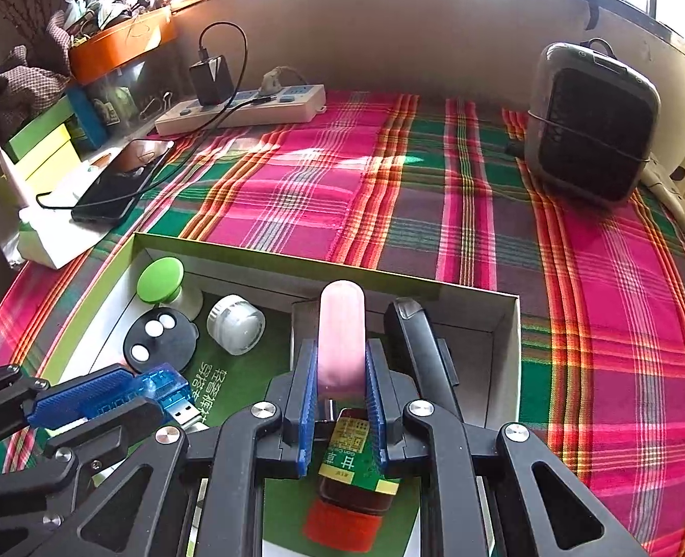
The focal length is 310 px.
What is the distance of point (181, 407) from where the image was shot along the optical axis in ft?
0.389

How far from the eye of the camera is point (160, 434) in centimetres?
6.5

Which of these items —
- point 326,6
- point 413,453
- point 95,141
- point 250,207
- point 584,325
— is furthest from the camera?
point 95,141

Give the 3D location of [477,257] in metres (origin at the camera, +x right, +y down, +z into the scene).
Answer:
(0.088, -0.013, 0.192)

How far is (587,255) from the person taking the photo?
0.602 feet

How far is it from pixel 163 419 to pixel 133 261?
0.132m

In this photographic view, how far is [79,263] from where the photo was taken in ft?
0.754

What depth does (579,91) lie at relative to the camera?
0.156 m

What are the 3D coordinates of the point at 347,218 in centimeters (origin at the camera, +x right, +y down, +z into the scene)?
(0.3, -4.3, 22.4)

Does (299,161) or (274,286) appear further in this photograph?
(299,161)

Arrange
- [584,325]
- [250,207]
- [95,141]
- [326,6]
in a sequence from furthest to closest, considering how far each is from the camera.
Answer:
[95,141] > [326,6] > [250,207] > [584,325]

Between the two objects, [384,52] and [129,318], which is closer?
[129,318]

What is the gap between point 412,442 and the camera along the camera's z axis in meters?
0.072

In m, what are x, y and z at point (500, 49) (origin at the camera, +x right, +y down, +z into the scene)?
(0.211, -0.299, 0.294)

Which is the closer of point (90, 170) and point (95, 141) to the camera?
point (90, 170)

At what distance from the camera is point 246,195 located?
248 millimetres

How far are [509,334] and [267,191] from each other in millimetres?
207

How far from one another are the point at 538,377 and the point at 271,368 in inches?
5.65

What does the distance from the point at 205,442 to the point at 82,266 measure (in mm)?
273

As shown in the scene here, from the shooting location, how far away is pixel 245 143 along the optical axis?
31.4 centimetres

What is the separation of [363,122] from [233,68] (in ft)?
1.049

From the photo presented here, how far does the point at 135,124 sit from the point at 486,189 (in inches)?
23.18

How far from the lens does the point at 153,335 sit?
14.7 centimetres
